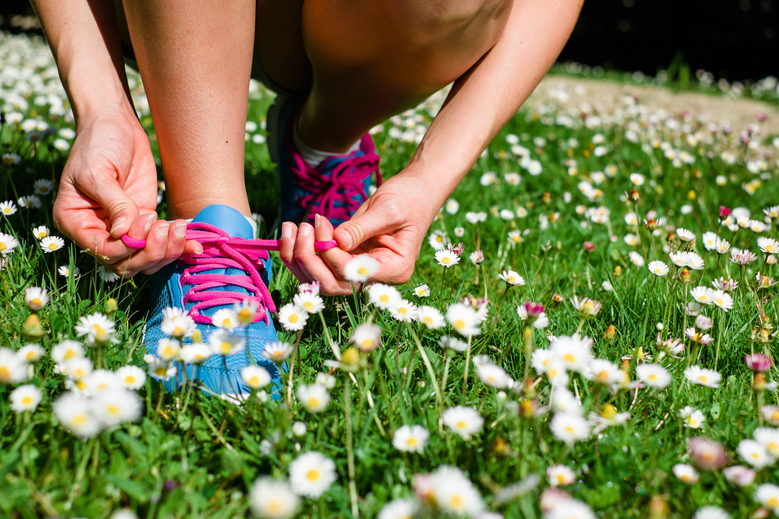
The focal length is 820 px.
[request] Quick one: depth of the spot at (546, 25) in m?
[reply] 0.936 m.
[request] Need depth of the blue running shoe @ (215, 293) from the camera. Answer in m.
[reply] 0.774 m.
[request] hey which is further back, the spot at (444, 150) or the spot at (235, 407)
[reply] The spot at (444, 150).
[request] Give me the depth of the spot at (216, 102). Answer in m.
[reply] 0.787 m.
